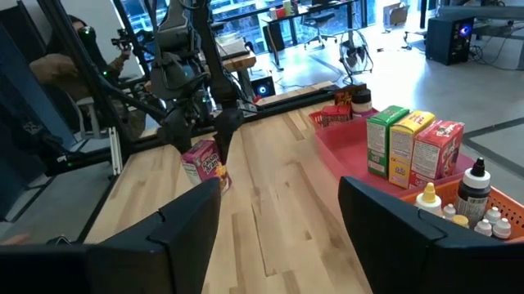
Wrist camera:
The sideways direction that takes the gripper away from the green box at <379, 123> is left.
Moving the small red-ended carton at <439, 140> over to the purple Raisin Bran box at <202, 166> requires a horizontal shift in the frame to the left.
